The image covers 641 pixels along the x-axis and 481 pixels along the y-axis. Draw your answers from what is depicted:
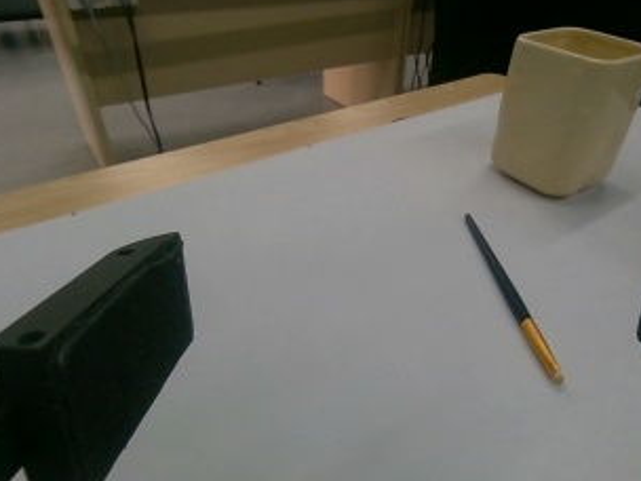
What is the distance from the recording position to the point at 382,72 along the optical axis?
191.8 centimetres

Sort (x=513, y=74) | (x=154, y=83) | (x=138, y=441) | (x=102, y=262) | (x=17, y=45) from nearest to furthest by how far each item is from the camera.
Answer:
(x=102, y=262)
(x=138, y=441)
(x=513, y=74)
(x=154, y=83)
(x=17, y=45)

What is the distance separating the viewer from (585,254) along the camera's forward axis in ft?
0.974

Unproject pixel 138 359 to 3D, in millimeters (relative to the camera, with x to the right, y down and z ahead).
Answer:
(-30, 20, 78)

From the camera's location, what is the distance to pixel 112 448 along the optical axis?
0.071 meters

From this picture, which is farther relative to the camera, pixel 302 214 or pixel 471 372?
pixel 302 214

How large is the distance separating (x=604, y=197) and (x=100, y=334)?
391mm

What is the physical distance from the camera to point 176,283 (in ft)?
0.298

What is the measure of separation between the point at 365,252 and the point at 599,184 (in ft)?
0.740

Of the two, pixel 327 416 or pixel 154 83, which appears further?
pixel 154 83

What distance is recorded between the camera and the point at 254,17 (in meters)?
1.480

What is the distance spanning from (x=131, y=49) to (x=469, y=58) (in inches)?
37.59

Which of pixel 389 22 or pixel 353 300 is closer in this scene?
pixel 353 300

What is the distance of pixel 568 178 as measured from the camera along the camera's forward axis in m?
0.334

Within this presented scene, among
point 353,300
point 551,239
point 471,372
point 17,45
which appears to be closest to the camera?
point 471,372

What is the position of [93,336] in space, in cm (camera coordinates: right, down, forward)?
(-3.2, 1.4, 6.7)

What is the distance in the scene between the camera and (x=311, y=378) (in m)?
0.227

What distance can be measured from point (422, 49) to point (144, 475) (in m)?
1.911

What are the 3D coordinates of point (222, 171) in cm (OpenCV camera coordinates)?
(-8.0, -5.7, 39.1)

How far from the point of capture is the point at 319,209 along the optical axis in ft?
1.127

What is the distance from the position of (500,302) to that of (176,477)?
0.627 feet

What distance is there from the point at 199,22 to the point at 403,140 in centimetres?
120.8

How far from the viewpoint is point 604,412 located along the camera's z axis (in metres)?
0.204
